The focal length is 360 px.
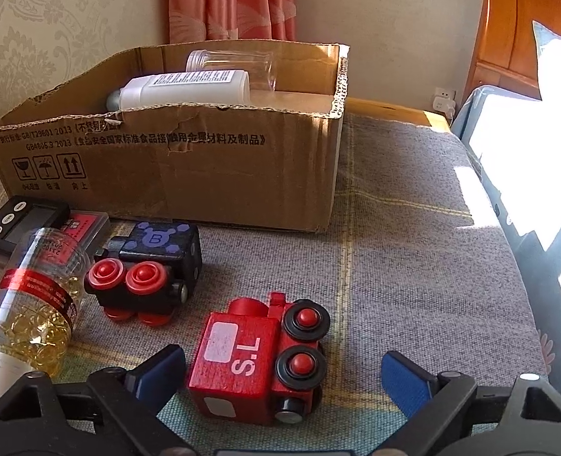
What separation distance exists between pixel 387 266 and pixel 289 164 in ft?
0.268

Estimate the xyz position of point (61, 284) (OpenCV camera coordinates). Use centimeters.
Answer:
(-10.3, 2.4, 14.6)

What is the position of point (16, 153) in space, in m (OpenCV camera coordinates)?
(-0.185, -0.059, 0.200)

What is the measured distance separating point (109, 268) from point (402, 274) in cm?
15.8

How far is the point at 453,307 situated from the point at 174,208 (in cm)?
17.4

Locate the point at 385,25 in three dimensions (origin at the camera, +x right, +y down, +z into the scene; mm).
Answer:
(393, -785, 1179)

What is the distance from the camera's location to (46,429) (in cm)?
5.1

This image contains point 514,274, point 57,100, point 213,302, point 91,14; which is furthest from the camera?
point 91,14

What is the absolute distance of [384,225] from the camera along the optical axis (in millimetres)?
232

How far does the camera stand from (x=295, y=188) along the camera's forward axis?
195mm

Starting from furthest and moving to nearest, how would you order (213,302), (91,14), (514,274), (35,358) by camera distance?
(91,14) > (514,274) > (213,302) > (35,358)

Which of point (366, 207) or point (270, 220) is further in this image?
point (366, 207)

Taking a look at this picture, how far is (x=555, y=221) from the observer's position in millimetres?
563

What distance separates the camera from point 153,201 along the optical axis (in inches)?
8.46

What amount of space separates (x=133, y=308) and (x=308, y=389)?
0.310 ft

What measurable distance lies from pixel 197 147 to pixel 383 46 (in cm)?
132.0

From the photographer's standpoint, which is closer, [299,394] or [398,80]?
[299,394]

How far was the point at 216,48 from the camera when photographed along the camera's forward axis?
1.245ft

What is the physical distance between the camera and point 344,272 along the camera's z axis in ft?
0.653

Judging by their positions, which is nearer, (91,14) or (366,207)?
(366,207)

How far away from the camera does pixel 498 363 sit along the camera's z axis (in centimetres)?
15.2

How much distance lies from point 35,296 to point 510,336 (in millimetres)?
243

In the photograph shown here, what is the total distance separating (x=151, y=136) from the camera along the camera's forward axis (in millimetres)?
185
